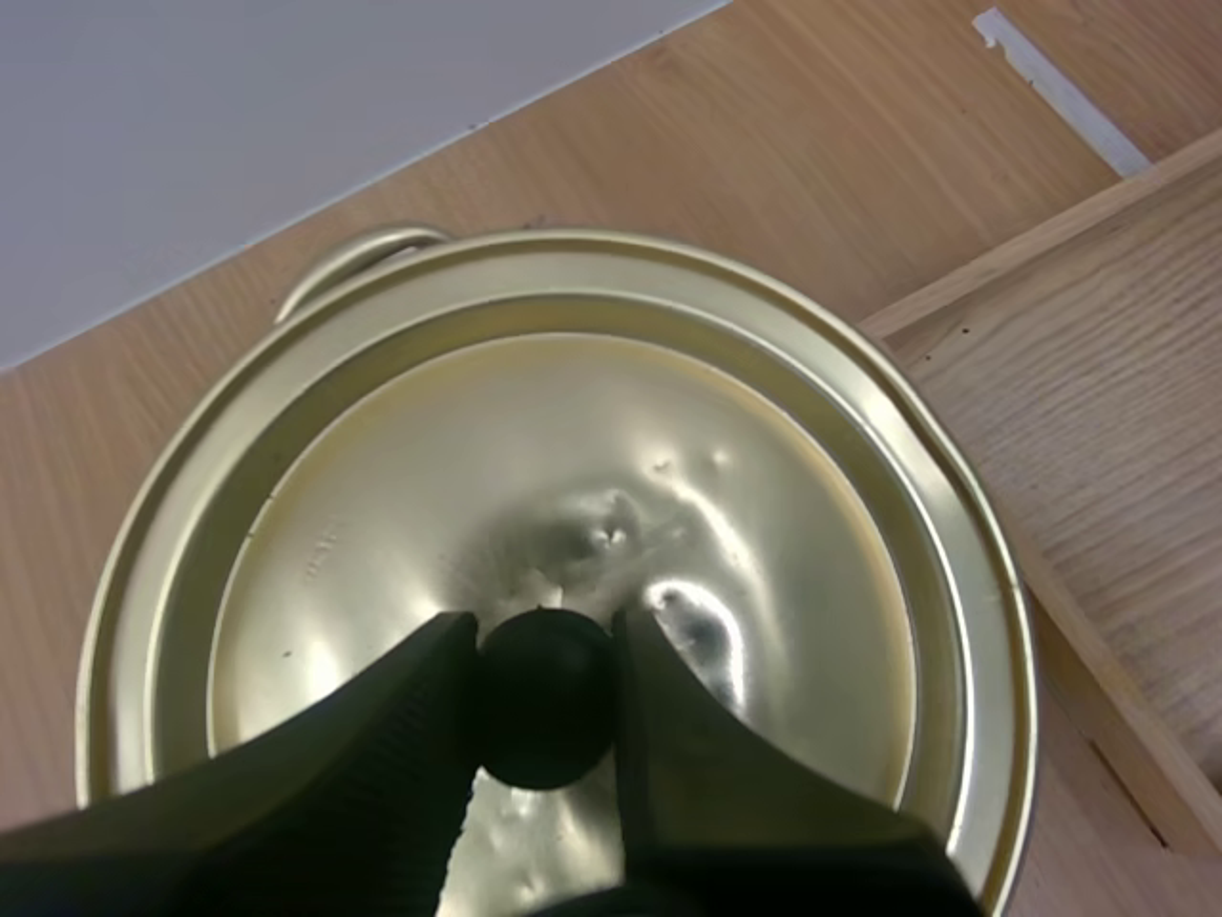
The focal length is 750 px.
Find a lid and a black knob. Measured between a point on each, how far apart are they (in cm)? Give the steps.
Lid: at (573, 461), depth ~ 14.7 cm
Black knob: at (545, 705), depth ~ 11.6 cm
Gap across the image ~ 3.8 cm
Depth gap = 14.7 - 11.6 = 3.1 cm
Total distance = sqrt(gap across the image**2 + depth gap**2) = sqrt(3.8**2 + 3.1**2) = 4.9 cm
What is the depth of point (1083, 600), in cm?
20.6
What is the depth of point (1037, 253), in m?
0.222
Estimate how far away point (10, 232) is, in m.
0.228
